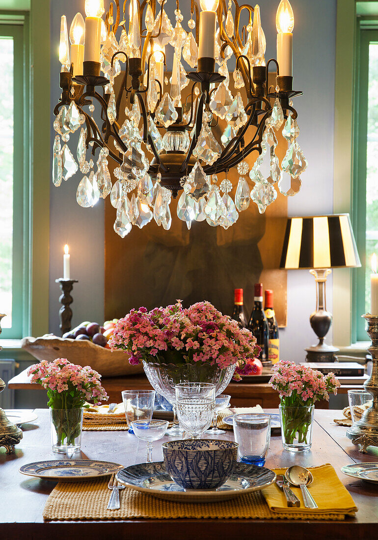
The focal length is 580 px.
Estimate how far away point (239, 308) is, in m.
2.643
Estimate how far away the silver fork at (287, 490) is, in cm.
100.4
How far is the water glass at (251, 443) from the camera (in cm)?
116.0
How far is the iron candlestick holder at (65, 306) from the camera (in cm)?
260.5
